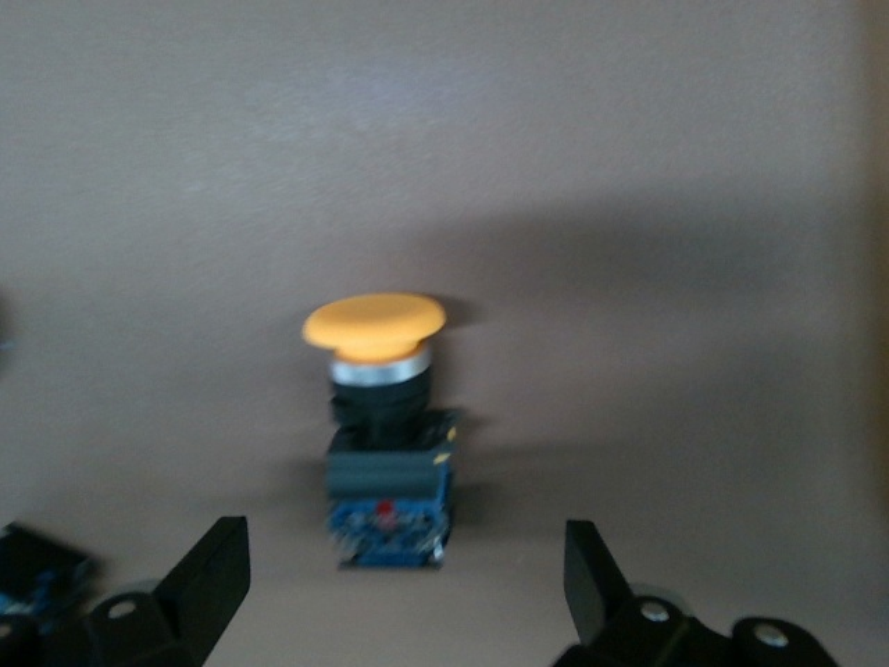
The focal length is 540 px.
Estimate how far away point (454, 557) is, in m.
0.190
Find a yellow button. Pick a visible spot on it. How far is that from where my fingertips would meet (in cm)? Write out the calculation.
Where the fingertips would meet: at (412, 531), depth: about 16.4 cm
Yellow button: at (375, 321), depth: about 15.0 cm
Forward = object depth - fingertip depth = 15.0 - 16.4 = -1.4 cm
Right of the fingertips: about -0.9 cm
Down from the fingertips: about -6.4 cm
Straight-line distance = sqrt(forward^2 + right^2 + down^2) = sqrt((-1.4)^2 + (-0.9)^2 + (-6.4)^2) = 6.6 cm
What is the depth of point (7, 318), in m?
0.184
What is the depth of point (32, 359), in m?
0.187
